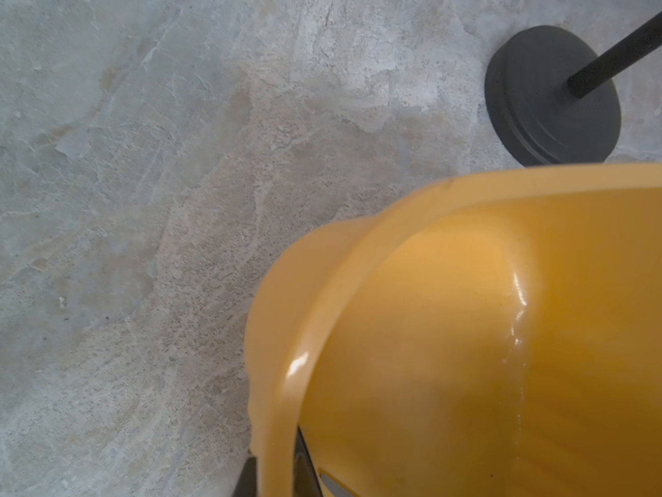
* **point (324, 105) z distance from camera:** 22.7 centimetres.
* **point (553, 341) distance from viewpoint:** 20.0 centimetres.
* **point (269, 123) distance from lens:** 20.9 centimetres.
